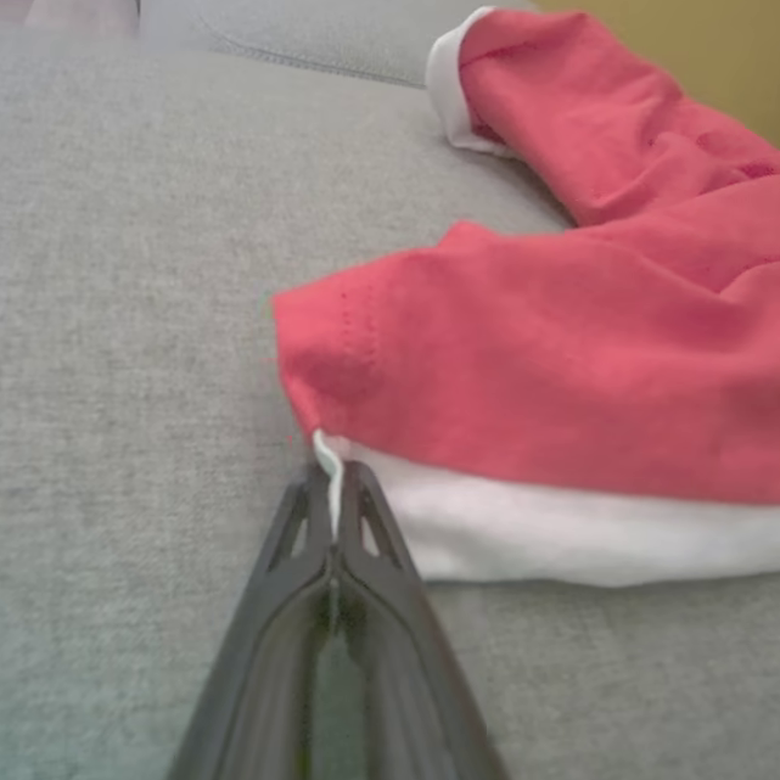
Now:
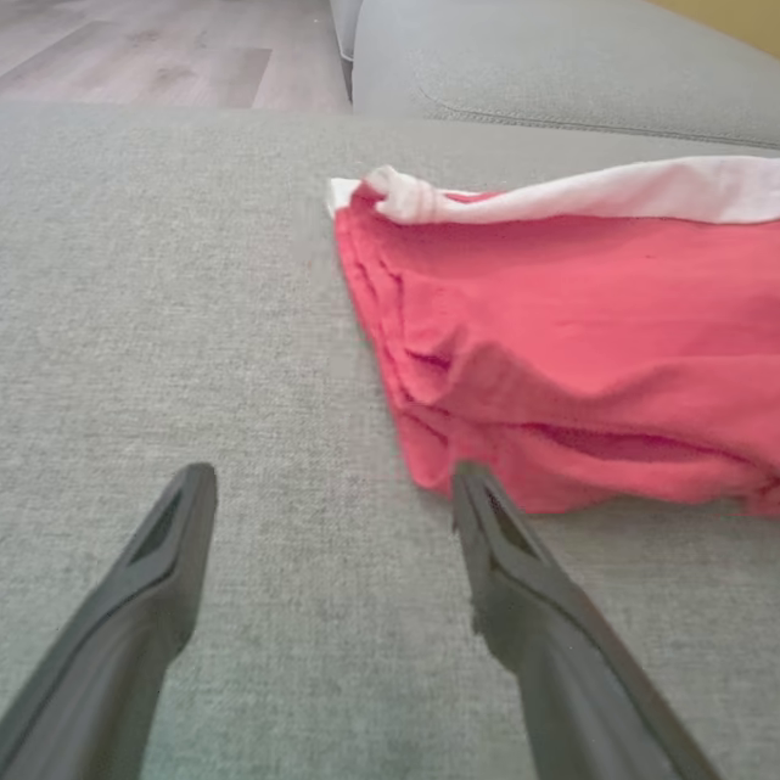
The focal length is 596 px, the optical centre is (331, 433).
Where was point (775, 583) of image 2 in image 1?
[592, 744]
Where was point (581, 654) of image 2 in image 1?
on the gripper
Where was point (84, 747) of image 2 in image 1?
on the gripper
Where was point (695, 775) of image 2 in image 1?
on the gripper
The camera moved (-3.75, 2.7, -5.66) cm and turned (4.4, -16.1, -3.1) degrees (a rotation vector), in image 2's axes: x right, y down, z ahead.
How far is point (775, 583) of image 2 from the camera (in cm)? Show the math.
Same point in image 1: (592, 744)
Lens distortion: too large to triangulate
Depth by eye ≈ 13.5 cm
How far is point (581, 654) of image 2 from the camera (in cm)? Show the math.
Same point in image 1: it moves with the camera, so can't triangulate
Depth by eye ≈ 6.9 cm
